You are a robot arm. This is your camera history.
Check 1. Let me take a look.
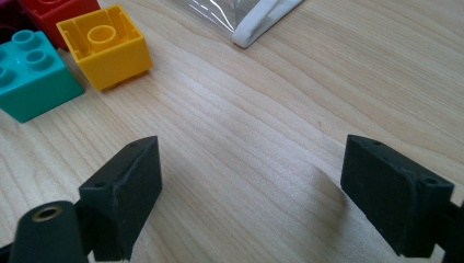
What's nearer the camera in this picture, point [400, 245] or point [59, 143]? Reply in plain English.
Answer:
Pretty sure it's point [400, 245].
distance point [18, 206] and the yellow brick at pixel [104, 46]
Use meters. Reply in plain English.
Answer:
They're about 0.077 m apart.
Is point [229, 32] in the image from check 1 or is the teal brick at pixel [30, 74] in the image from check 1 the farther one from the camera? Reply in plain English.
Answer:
Farther: point [229, 32] in the image from check 1
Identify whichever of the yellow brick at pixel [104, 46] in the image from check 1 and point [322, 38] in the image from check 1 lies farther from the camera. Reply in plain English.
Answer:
Point [322, 38] in the image from check 1 is the farther one.
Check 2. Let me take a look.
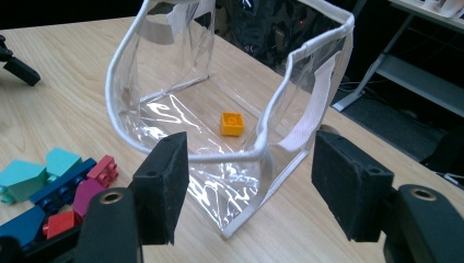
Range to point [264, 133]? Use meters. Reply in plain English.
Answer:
I'd estimate 0.143 m.
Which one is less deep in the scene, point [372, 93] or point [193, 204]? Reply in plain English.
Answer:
Point [193, 204] is closer to the camera.
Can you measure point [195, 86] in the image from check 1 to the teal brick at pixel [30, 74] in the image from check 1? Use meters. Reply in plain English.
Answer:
Approximately 0.074 m.
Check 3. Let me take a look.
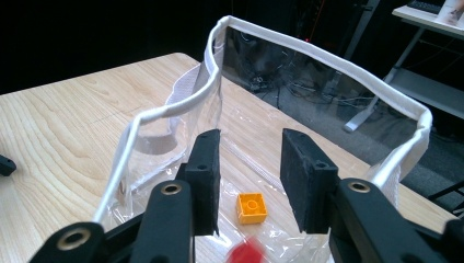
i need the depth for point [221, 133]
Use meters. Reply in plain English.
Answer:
The camera is 0.417 m from point [221, 133].
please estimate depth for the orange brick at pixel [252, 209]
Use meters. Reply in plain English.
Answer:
The orange brick at pixel [252, 209] sits about 0.288 m away.
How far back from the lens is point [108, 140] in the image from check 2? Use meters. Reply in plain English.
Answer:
0.316 m or so.
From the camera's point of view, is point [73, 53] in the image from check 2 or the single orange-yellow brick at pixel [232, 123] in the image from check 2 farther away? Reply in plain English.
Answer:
Point [73, 53] in the image from check 2 is deeper.
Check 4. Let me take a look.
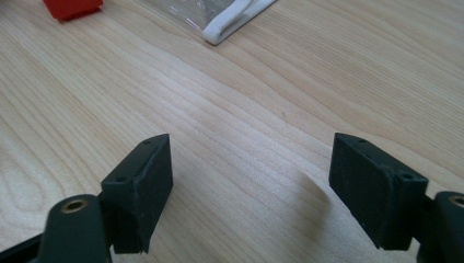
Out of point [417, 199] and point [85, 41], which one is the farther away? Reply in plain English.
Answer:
Point [85, 41] is the more distant one.
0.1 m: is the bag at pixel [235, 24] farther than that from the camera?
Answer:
Yes.
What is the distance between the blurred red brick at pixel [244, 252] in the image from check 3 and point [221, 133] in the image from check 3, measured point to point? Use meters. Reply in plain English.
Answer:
0.204 m or so.
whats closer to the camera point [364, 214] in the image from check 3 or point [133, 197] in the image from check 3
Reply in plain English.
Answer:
Point [364, 214] in the image from check 3, I think.
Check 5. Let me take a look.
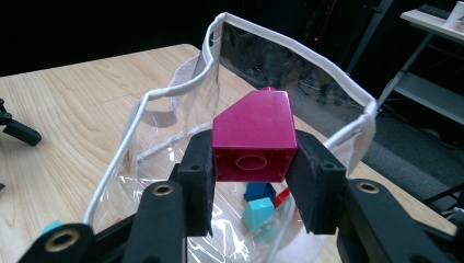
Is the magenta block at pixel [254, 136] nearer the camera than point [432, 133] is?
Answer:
Yes.
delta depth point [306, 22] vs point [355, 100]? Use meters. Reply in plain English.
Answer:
Point [306, 22] is 1.613 m farther back.
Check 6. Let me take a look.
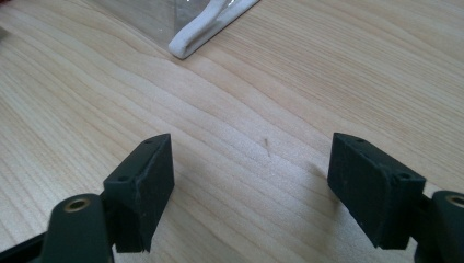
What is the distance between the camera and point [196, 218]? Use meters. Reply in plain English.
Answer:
0.096 m from the camera.
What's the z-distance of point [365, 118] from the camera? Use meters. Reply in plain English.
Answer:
0.123 m, roughly.
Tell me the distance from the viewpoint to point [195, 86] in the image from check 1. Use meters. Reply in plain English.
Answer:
It's 0.129 m away.
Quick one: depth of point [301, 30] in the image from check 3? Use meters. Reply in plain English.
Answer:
Its depth is about 1.890 m.
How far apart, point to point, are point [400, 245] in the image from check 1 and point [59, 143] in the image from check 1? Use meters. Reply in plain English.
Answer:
roughly 0.135 m
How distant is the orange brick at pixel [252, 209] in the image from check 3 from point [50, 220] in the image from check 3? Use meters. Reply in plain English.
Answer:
Best guess: 0.229 m.
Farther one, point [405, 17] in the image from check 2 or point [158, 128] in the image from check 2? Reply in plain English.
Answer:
point [405, 17] in the image from check 2
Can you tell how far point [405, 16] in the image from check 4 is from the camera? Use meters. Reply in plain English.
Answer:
It's about 0.192 m away.
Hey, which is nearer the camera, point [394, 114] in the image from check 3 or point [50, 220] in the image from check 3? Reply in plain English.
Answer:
Should be point [394, 114] in the image from check 3.
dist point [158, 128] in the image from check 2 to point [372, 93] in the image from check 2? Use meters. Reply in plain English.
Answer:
It comes to 2.096 m.
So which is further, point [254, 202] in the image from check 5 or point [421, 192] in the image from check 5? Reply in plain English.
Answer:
Point [421, 192] in the image from check 5, I'd say.
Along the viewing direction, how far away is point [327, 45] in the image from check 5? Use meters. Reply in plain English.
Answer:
I'd say 1.932 m.
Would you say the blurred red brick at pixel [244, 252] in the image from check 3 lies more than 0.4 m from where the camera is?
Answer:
No.
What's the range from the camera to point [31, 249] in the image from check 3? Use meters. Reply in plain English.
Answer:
Around 0.241 m.
